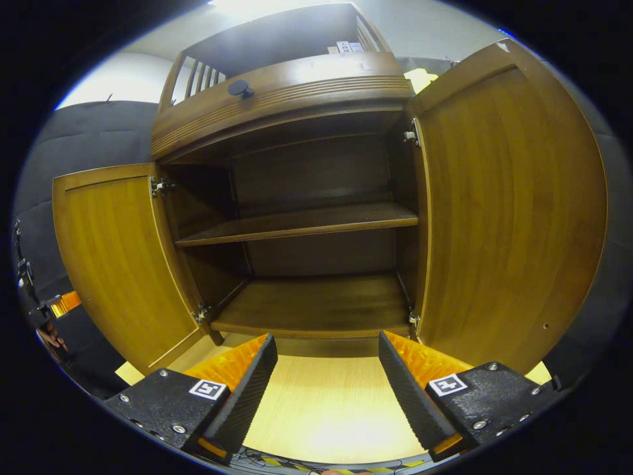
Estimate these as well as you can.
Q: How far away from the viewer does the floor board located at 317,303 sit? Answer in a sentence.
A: Seen from the camera, the floor board located at 317,303 lies at a depth of 0.51 metres.
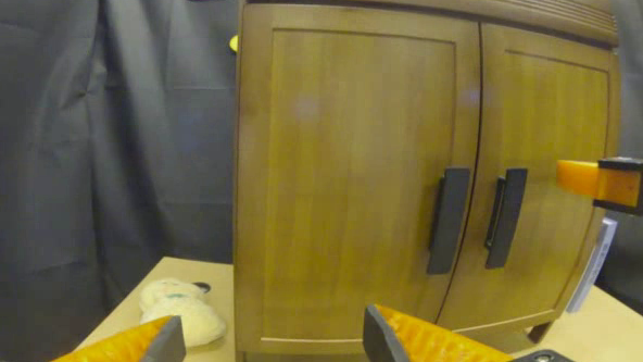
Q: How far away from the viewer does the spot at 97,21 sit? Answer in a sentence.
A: Seen from the camera, the spot at 97,21 lies at a depth of 1.00 metres.
